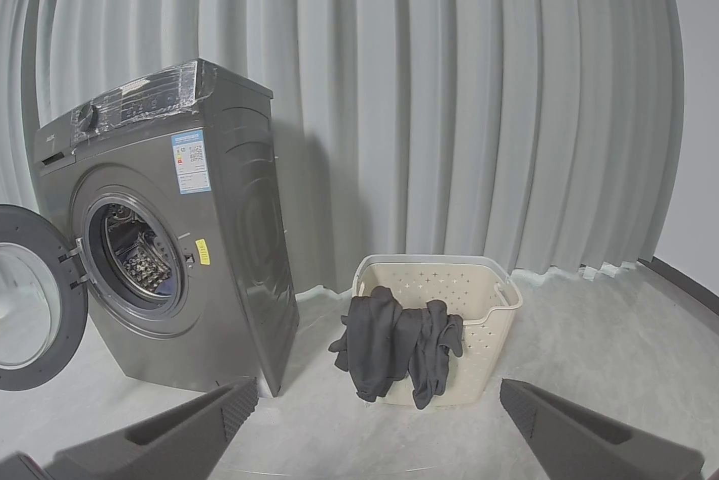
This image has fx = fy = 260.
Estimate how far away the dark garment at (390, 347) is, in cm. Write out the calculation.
Physical size: about 21.7 cm
Edge pixels: (342, 336), (448, 361)
Size in pixels = sqrt((448 - 342)^2 + (361 - 336)^2) = 109 px
Depth = focal length * physical size / size in pixels = 260 * 21.7 / 109 = 51.8 cm
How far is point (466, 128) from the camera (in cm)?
97.2
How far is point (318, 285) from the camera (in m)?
1.239
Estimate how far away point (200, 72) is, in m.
0.347
